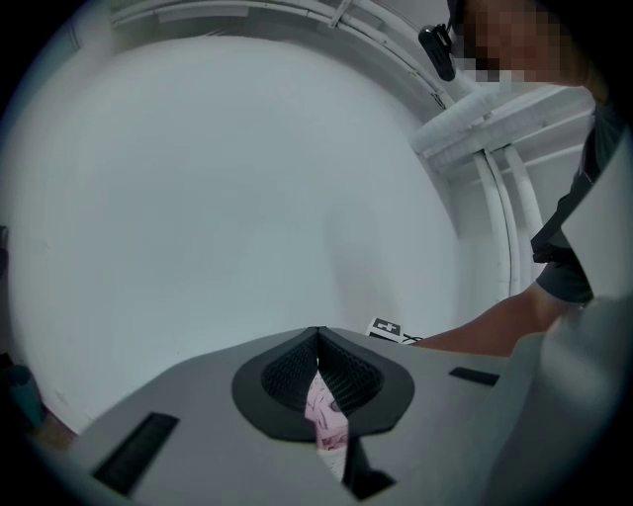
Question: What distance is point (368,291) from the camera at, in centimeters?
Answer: 43 centimeters

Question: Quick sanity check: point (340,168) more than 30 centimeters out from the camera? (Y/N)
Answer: Y

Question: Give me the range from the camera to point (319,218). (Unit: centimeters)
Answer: 40 centimeters

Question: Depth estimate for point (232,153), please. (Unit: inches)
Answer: 13 inches

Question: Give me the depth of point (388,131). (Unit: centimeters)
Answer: 60 centimeters

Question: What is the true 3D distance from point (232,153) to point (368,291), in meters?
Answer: 0.55 meters

